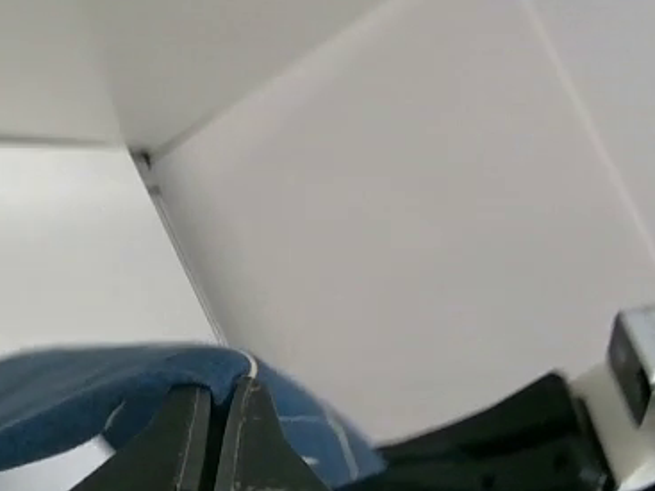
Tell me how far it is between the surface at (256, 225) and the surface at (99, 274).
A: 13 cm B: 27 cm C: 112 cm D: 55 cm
B: 27 cm
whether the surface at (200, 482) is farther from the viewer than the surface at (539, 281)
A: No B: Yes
A: No
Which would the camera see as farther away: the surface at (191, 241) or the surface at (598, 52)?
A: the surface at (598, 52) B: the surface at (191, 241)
B: the surface at (191, 241)
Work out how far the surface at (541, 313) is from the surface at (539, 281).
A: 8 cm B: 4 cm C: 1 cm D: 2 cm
B: 4 cm
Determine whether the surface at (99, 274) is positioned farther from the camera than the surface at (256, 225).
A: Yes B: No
B: No
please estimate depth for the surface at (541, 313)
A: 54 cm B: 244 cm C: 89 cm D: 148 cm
C: 89 cm
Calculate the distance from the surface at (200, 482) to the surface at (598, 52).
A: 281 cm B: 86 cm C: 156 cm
B: 86 cm
